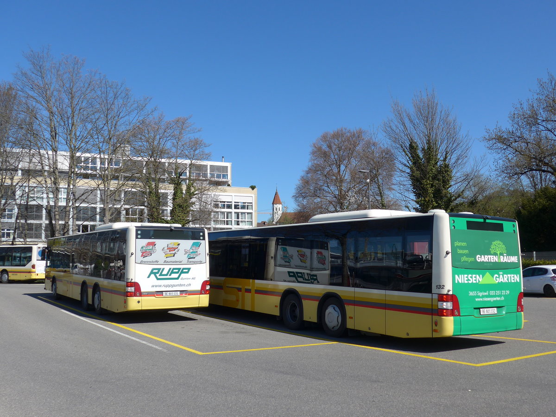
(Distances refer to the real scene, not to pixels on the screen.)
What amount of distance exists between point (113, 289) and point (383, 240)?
8.54m

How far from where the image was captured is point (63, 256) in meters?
22.1

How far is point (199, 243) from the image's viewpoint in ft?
51.1

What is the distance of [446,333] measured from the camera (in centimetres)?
954

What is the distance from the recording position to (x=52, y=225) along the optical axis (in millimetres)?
43375

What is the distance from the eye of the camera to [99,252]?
17.0m

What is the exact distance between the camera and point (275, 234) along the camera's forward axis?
47.2 feet

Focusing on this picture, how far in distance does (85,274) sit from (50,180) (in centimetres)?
2971

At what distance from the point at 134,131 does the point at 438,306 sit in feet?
121

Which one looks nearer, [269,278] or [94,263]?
[269,278]

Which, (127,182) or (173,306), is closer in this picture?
(173,306)

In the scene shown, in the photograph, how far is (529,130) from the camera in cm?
3797

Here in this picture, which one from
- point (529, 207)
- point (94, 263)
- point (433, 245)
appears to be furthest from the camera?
point (529, 207)

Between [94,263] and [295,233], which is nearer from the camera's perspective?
[295,233]

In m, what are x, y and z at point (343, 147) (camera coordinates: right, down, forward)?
(6.79, -6.31, 54.06)

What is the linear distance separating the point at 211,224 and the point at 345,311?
47.9 meters

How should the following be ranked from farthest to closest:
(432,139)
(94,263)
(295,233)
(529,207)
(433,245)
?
(529,207) → (432,139) → (94,263) → (295,233) → (433,245)

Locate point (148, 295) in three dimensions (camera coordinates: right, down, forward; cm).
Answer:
(-357, 241, 1445)

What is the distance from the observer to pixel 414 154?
34.0 m

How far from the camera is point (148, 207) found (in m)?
46.2

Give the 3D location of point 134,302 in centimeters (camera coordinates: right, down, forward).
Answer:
(-392, 257, 1422)

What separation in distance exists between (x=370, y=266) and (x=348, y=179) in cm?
4302

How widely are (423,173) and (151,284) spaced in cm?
2344
